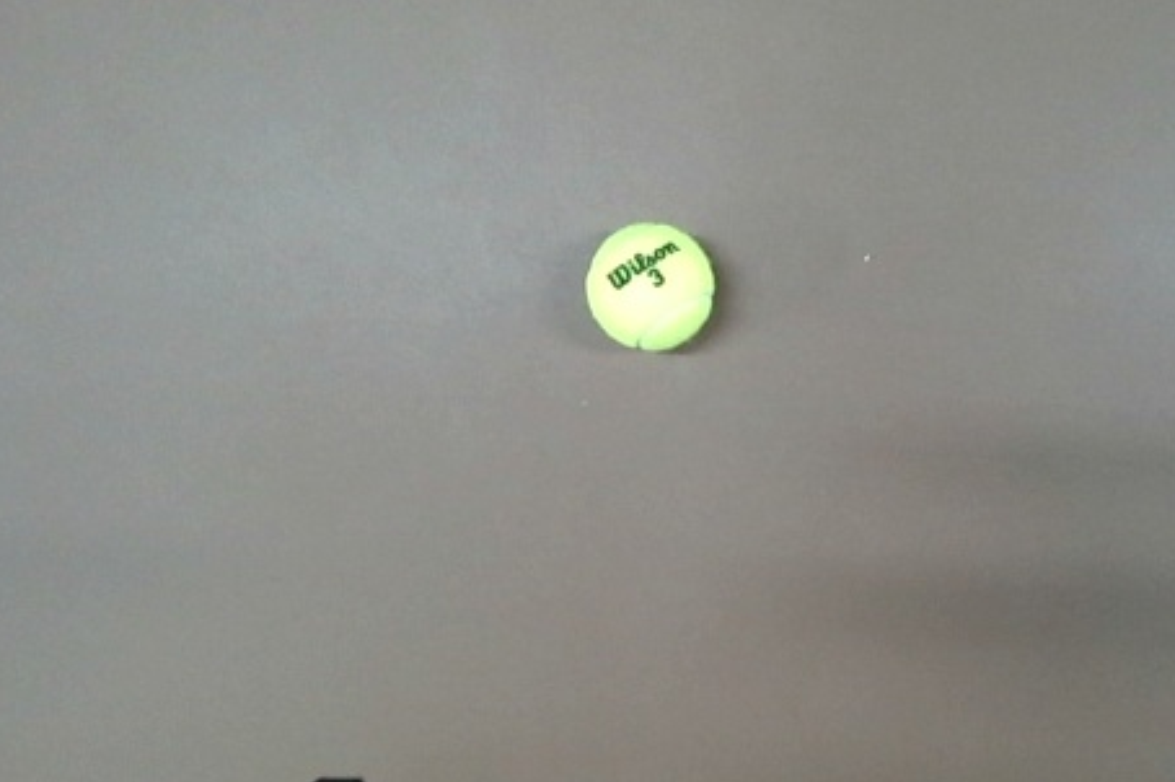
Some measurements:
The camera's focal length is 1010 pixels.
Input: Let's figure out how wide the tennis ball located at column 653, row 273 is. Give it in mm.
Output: 64
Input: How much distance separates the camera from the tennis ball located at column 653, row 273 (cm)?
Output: 52.2
